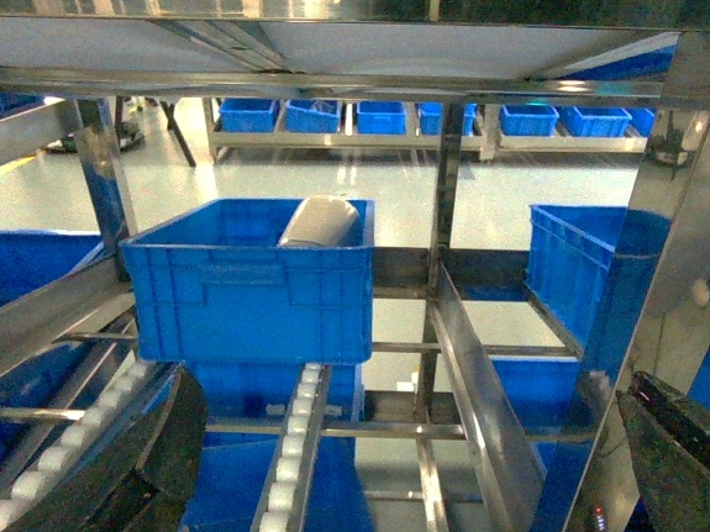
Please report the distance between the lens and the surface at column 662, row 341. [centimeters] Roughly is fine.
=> 22 centimeters
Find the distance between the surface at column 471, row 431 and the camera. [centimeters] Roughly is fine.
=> 60 centimeters
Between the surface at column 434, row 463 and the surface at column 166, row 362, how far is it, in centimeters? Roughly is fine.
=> 65 centimeters
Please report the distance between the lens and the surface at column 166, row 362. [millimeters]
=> 712 millimeters
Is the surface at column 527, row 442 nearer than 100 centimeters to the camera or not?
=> yes
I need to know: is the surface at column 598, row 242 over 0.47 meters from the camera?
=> yes
